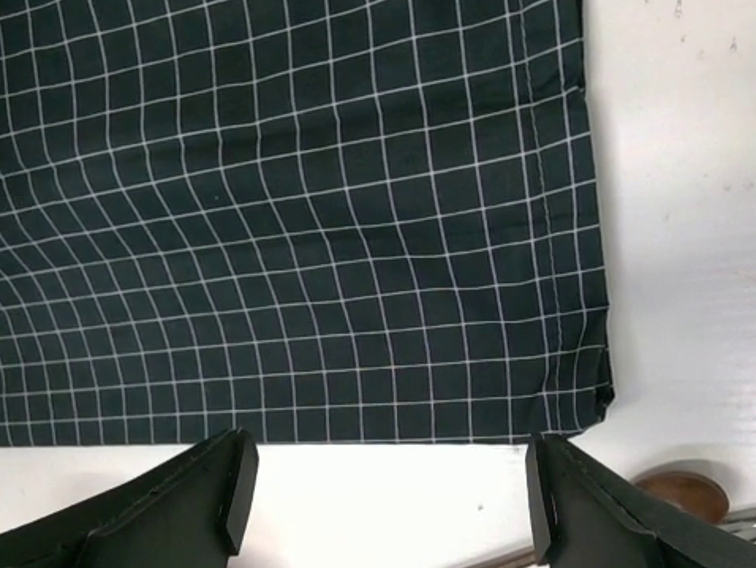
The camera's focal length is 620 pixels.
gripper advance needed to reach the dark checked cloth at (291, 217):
13.9 cm
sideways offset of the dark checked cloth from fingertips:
4.7 cm left
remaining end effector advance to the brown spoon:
4.3 cm
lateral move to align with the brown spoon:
11.9 cm right
